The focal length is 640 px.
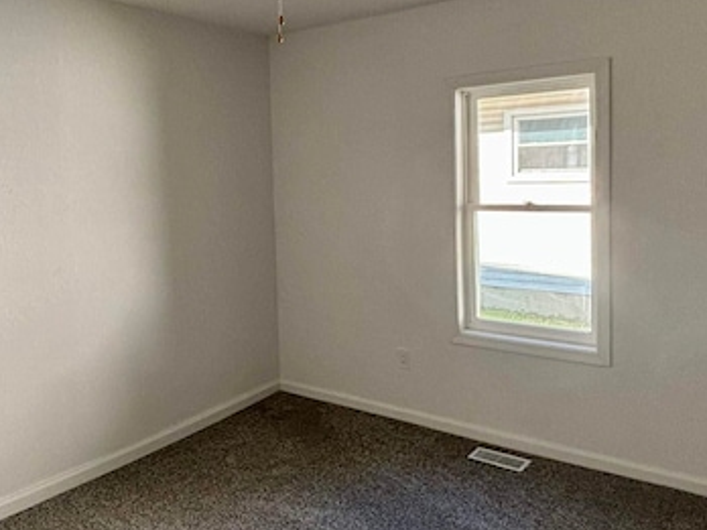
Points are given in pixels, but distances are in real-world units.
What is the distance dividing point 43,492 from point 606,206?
9.81 ft

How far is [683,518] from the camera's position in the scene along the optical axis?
2.84 m

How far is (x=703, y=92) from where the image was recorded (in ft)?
9.09

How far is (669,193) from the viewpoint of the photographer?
292 cm

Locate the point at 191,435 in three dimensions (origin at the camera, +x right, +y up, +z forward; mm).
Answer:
(-948, -982, 3791)

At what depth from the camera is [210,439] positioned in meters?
3.73

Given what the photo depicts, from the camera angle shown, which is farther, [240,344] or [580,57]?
[240,344]

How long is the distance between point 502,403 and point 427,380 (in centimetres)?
45

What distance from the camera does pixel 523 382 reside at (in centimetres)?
346

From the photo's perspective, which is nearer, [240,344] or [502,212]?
[502,212]

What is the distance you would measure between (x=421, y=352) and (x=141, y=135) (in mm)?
2003

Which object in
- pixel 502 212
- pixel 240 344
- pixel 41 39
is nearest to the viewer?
pixel 41 39

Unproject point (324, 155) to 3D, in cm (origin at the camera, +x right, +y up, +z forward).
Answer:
(-19, 70, 398)

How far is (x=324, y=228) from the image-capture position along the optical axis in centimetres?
406

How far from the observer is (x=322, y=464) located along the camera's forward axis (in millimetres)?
3417

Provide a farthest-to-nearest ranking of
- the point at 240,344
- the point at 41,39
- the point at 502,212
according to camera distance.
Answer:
the point at 240,344 → the point at 502,212 → the point at 41,39

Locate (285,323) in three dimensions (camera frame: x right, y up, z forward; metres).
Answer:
(-0.47, -0.39, 4.38)

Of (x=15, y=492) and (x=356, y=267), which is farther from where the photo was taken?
(x=356, y=267)

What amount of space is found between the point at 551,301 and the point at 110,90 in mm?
2560

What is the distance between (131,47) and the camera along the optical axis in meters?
3.29

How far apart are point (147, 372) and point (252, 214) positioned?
1191 millimetres

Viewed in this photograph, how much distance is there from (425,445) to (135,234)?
195cm

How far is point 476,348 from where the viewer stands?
3.59 m
